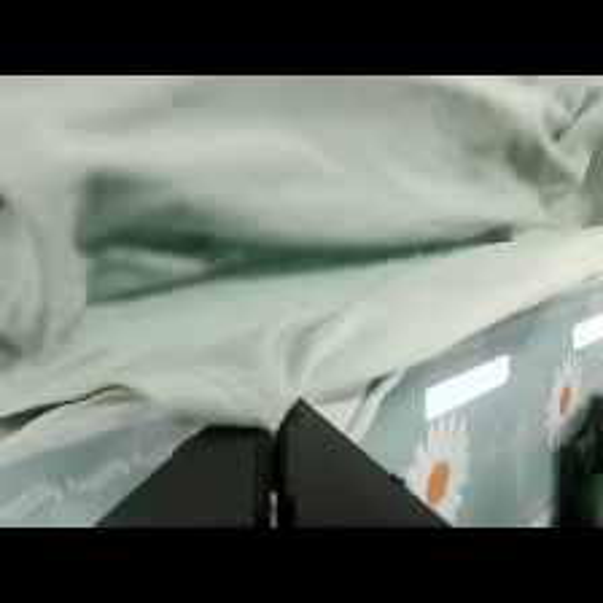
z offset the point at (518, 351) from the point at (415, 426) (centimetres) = 13.7
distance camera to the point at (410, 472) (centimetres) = 51.5
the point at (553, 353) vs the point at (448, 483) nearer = point at (448, 483)
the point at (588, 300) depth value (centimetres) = 78.9
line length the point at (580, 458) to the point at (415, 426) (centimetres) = 43.8
